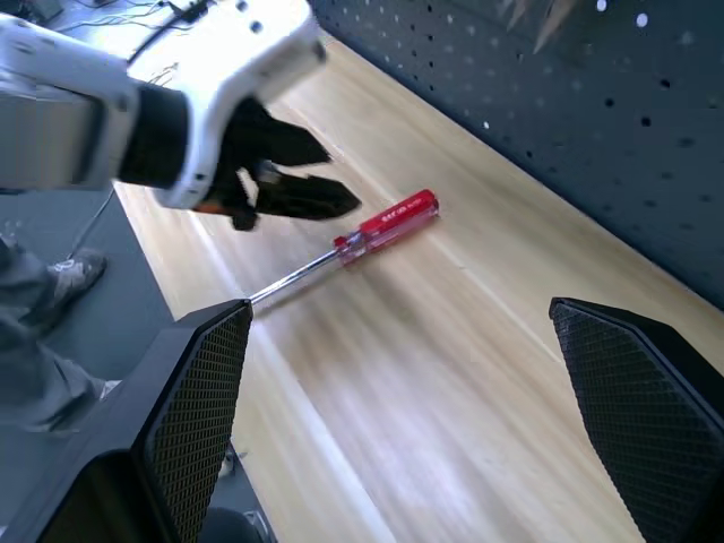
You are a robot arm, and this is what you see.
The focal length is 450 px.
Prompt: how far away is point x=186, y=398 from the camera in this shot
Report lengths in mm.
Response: 68mm

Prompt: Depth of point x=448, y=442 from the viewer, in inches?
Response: 10.0in

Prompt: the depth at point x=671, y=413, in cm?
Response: 6.5cm

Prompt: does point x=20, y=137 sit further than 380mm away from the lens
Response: nope

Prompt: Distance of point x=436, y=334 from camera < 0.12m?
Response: nope

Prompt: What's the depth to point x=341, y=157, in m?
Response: 0.388m

